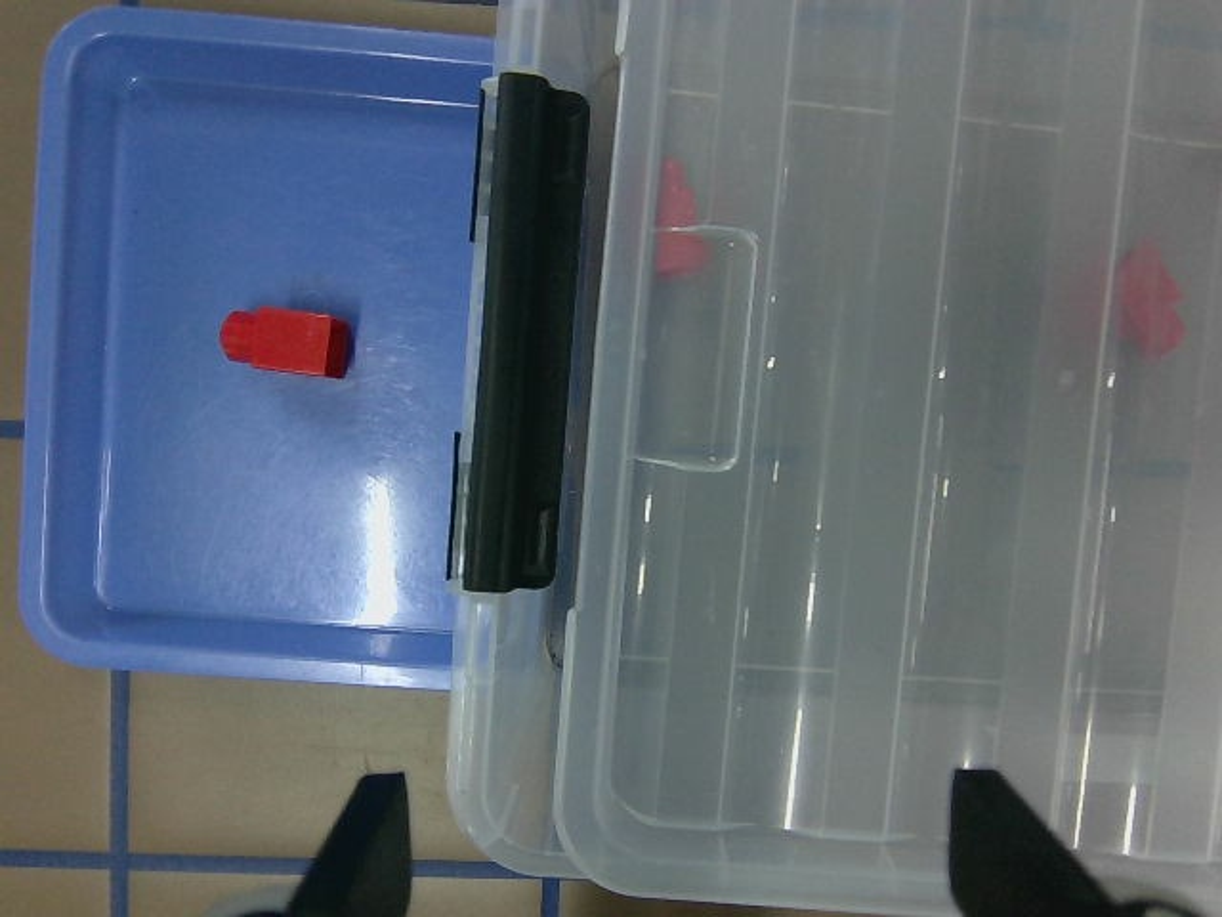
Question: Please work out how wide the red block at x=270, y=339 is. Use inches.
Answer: 1.2 inches

